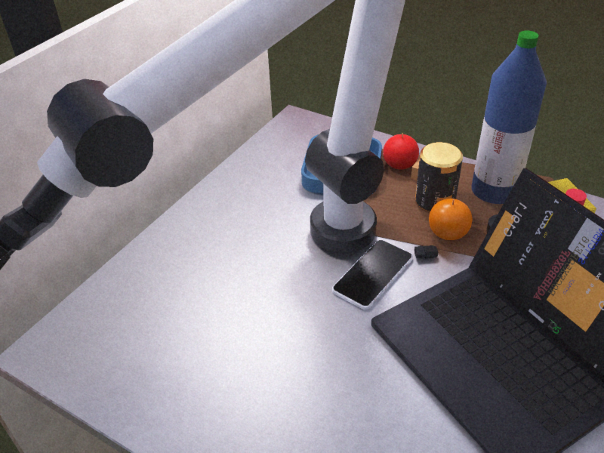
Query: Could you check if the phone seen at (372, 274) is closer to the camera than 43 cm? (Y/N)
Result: N.
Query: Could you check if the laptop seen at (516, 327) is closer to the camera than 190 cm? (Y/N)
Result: Y.
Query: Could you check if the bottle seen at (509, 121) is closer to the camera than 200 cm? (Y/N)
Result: Y.
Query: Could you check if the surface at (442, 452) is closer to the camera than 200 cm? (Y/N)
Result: Y.
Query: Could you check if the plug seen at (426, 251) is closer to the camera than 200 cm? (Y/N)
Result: Y.
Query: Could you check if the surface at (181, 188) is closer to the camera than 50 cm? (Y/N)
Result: N.
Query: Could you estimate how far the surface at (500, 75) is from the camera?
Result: ~104.2 cm.
